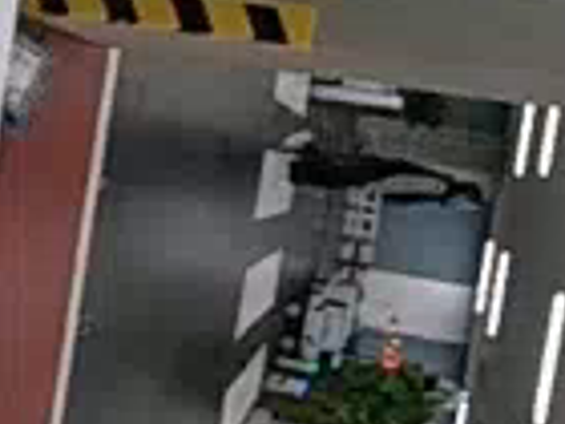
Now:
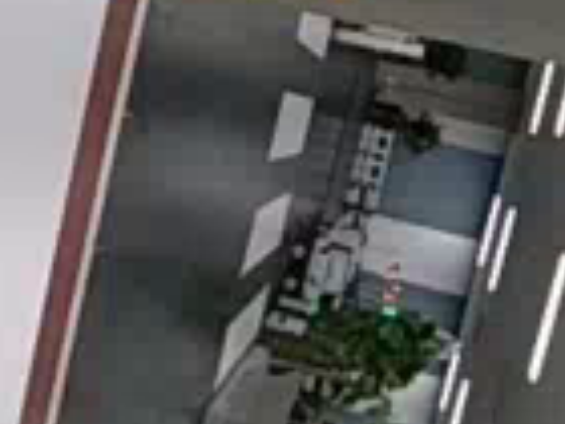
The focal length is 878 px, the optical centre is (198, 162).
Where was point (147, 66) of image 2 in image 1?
[120, 134]
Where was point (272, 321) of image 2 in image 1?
[271, 383]
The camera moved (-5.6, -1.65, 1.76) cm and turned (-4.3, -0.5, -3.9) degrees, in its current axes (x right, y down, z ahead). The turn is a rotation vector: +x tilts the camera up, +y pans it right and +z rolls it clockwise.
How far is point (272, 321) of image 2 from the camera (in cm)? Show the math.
Same point in image 1: (271, 383)
Lens distortion: small
Without the rotation = (271, 383) rotated by (4.3, 0.5, 3.9) degrees = (265, 319)
Shift in x = 265 − 272 = -7 px, too small to triangulate
Estimated depth ≈ 901.1 cm
